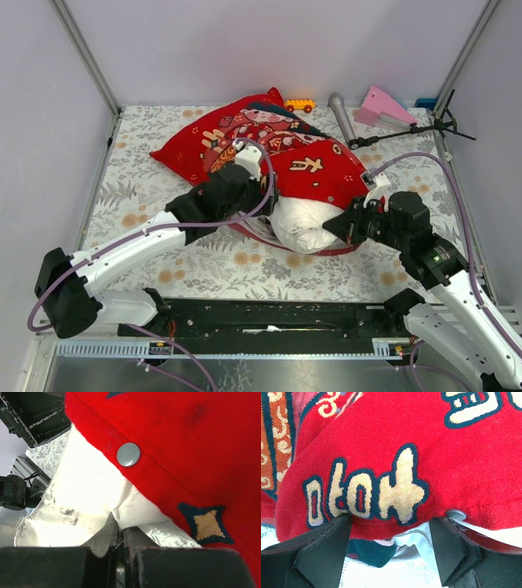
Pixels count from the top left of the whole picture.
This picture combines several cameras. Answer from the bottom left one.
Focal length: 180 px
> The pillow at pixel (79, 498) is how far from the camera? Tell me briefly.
That's 146 mm.
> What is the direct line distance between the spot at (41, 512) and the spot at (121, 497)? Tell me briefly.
Approximately 94 mm.
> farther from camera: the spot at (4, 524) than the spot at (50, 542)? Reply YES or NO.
YES
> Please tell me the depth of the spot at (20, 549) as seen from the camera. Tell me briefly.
Roughly 33 mm from the viewpoint.
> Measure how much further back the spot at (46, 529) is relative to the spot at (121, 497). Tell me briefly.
Depth difference is 45 mm.
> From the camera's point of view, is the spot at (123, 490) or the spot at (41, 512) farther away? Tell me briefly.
The more distant is the spot at (41, 512).
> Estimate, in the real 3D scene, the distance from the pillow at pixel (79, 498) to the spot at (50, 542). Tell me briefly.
roughly 53 mm
